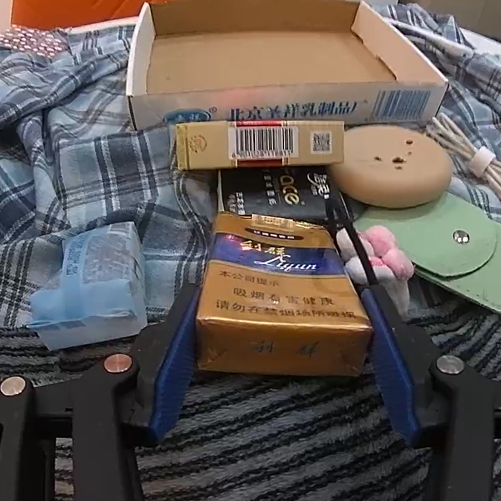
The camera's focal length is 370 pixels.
Q: Could you tell me the width of the yellow barcode box (centimeters)? Tell me briefly.
A: My estimate is 2.2 cm.
Q: Along the viewing direction, how far away is the gold cigarette pack at (x=275, y=295) (centimeters)? Tell me briefly.
A: About 11.0 cm from the camera.
Q: Could you tell me how far apart the yellow barcode box at (x=260, y=145) and the striped towel at (x=281, y=471) really are (centimeters)? Tell me briefly.
A: It's about 14.5 cm.
Q: Calculate the distance from the pink plush toy at (x=381, y=262) to the black pack at (x=275, y=193). Use centimeters. Tell me briefly.
A: approx 6.7 cm
Q: What distance is there between the green snap pouch at (x=463, y=259) and the gold cigarette pack at (x=275, y=295) (centimeters)? Tell me briefly.
A: About 11.7 cm.
Q: What's the biggest dimension of the yellow barcode box (centimeters)? Tell me briefly.
A: I'd put the yellow barcode box at 8.8 cm.
Q: How much distance lies between the empty cardboard tray at (x=275, y=66) and the tan round pouch at (x=393, y=168), point to point (centimeters)? Tell me briefly.
A: 17.4 cm
